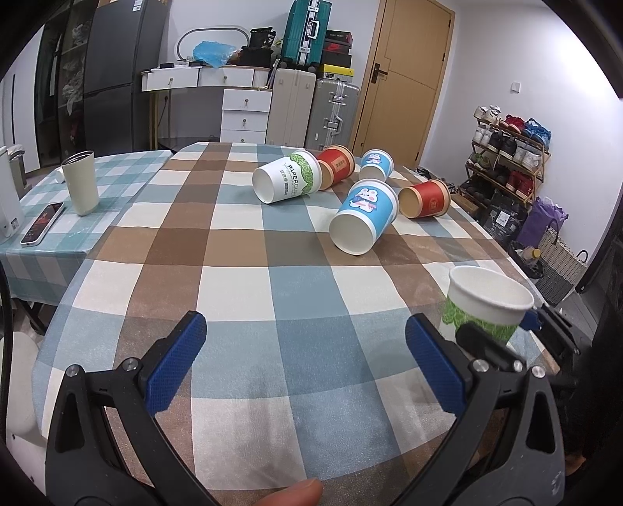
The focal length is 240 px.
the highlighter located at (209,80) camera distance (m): not in frame
the white-and-green cup located at (285,182) depth from viewpoint (m): 0.324
red cup position in the image: (337,166)
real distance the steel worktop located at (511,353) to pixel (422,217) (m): no steel worktop visible
small blue cup in view: yep
